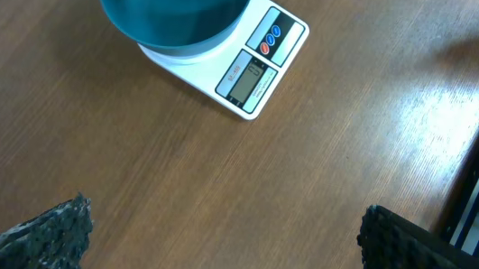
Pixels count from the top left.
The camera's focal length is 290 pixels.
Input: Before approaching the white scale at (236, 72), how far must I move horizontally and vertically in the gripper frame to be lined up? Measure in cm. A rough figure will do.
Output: right: 1 centimetre, down: 4 centimetres
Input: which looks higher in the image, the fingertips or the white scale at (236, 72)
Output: the white scale at (236, 72)
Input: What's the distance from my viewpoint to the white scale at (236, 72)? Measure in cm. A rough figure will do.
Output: ~37 centimetres
